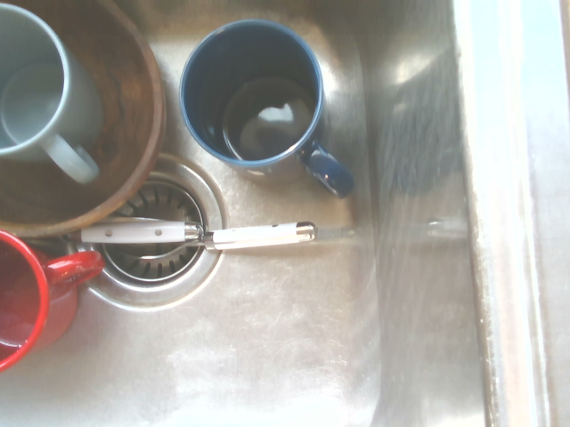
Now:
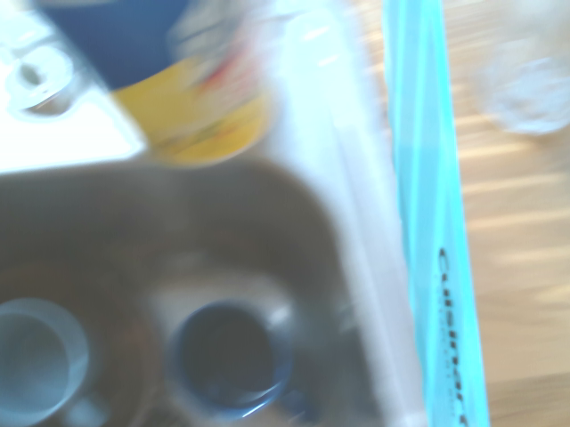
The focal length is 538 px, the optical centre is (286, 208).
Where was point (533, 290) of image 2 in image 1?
out of view
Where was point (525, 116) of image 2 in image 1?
out of view
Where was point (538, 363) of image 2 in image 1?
out of view
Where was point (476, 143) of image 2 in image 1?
out of view
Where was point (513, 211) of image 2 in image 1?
out of view
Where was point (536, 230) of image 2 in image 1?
out of view
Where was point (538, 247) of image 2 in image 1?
out of view
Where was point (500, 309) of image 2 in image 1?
out of view
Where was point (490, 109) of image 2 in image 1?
out of view
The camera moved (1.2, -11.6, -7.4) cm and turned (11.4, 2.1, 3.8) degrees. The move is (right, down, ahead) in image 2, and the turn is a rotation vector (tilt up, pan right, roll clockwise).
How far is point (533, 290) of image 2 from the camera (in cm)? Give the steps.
Match in image 1: out of view, so can't triangulate
Estimated depth ≈ 31.7 cm
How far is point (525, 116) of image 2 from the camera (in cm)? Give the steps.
Match in image 1: out of view, so can't triangulate
Estimated depth ≈ 34.4 cm
